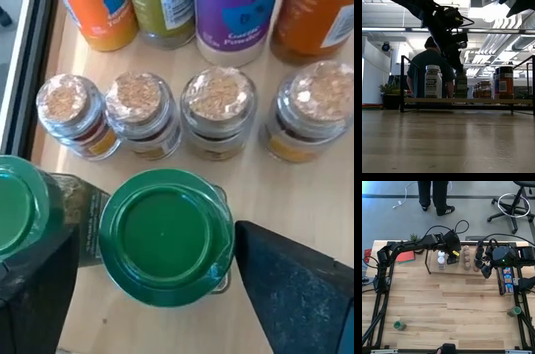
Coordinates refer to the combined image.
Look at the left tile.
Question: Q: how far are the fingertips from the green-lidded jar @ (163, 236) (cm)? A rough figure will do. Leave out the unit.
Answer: 1

